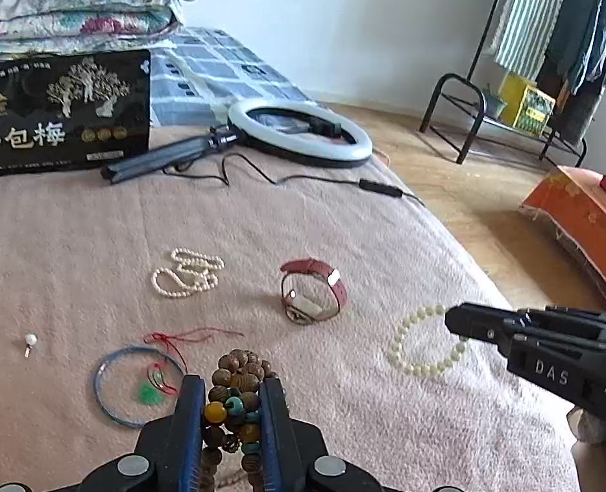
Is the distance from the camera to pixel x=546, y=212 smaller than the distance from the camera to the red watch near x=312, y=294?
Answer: no
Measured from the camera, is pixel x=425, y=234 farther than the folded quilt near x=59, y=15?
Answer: no
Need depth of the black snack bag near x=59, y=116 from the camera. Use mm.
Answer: Looks like 395mm.
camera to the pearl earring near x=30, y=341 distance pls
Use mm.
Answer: It's about 252mm away.
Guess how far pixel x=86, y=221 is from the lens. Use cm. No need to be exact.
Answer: Approximately 38cm.
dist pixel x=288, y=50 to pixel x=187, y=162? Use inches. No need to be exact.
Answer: I get 55in.
